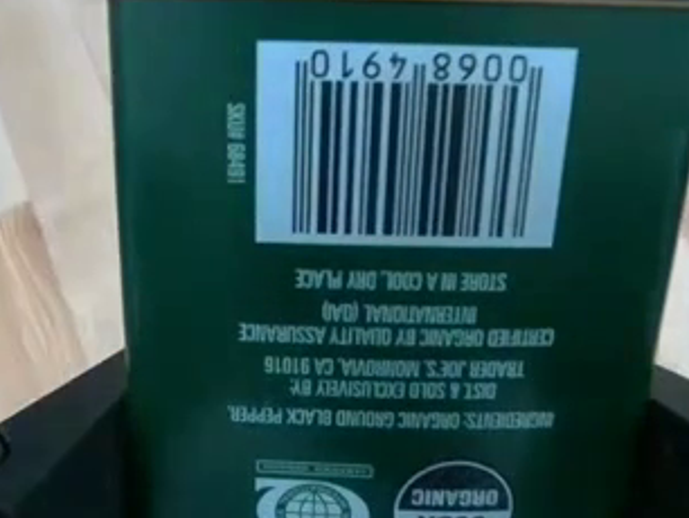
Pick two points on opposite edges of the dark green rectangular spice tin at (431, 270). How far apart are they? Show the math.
True size ≈ 5.4 cm
Opposite edges: (122, 270), (669, 270)
Size in pixels = 669 - 122 = 547 px
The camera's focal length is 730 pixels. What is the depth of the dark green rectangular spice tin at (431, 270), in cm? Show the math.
Distance = focal length · true size / size in pixels = 730 · 5.4 / 547 = 7.2 cm
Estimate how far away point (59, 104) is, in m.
0.30
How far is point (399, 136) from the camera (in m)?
0.07
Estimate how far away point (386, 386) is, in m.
0.07
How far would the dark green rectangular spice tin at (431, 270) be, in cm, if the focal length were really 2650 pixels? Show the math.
Distance = focal length · true size / size in pixels = 2650 · 5.4 / 547 = 26.2 cm
